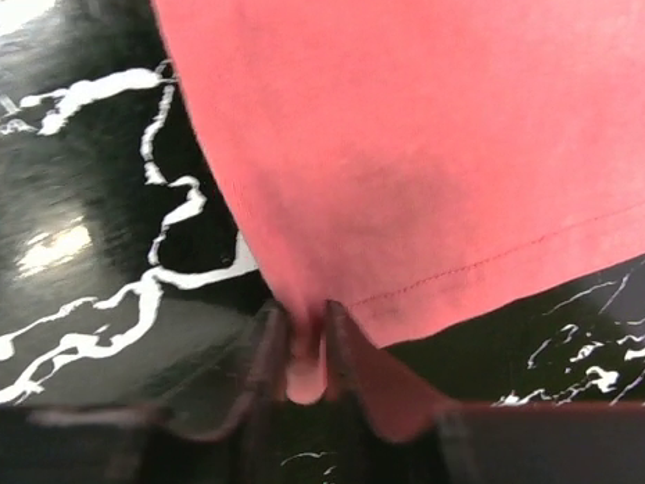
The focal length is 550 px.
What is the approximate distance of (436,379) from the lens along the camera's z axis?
0.189m

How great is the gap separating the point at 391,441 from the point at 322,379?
0.119m

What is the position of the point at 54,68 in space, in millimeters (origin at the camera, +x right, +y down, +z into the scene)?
(-52, -34, 104)

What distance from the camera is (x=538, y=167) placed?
0.151m

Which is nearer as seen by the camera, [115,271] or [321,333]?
[115,271]

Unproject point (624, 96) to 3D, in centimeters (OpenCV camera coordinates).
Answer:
(8.2, -4.0, 14.8)

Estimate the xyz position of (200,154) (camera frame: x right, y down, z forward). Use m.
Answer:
(-0.028, -0.020, 0.122)

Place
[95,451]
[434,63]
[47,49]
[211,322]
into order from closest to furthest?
[95,451] < [47,49] < [434,63] < [211,322]

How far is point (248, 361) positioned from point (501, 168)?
0.089 m

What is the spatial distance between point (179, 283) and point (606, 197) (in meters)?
0.128

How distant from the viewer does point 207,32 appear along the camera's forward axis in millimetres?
106

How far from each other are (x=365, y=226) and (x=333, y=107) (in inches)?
1.33

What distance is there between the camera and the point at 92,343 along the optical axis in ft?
0.452

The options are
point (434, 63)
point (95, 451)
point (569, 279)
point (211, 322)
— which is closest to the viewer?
point (95, 451)

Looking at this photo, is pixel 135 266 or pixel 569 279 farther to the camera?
pixel 569 279

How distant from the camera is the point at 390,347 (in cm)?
17.3

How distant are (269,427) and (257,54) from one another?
0.239ft

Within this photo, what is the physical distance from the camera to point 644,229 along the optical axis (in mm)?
176

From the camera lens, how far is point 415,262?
0.153m

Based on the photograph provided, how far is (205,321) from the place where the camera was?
145mm

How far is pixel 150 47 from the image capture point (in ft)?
0.352

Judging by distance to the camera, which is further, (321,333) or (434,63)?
(321,333)

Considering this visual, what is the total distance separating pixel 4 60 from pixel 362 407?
9.0cm
